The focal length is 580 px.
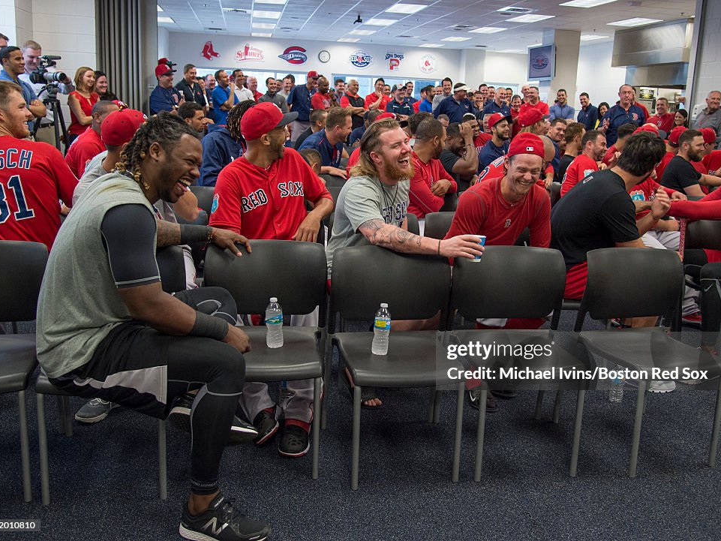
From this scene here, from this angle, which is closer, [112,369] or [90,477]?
[112,369]

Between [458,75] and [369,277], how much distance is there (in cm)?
2253

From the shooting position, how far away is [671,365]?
7.78 ft

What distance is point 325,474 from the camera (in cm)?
222

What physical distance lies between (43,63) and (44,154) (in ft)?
14.6

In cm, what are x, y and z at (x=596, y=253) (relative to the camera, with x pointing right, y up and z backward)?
(105, 8, -258)

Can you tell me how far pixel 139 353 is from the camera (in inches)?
68.9

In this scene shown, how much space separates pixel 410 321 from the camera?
2.79m

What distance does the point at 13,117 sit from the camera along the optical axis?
8.92 feet

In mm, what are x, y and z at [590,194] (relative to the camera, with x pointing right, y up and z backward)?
(1142, 377, -2880)

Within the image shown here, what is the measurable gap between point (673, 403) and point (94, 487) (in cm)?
268

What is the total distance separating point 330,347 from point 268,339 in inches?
14.7

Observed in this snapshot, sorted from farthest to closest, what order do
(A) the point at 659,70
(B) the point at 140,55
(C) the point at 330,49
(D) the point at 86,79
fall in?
(C) the point at 330,49, (A) the point at 659,70, (B) the point at 140,55, (D) the point at 86,79

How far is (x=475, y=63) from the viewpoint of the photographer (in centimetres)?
2262

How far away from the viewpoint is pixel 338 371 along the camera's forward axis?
3123 mm

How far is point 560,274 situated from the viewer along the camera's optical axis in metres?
2.56

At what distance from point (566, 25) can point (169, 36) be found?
1366cm

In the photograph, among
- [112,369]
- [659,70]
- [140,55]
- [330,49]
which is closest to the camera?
[112,369]

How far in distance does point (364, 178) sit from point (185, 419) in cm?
132

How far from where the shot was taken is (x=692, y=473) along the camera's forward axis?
234cm

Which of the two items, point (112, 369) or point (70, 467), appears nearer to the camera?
point (112, 369)

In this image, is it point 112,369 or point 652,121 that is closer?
point 112,369

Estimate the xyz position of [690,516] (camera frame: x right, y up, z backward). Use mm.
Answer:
(1176, -877, -2062)
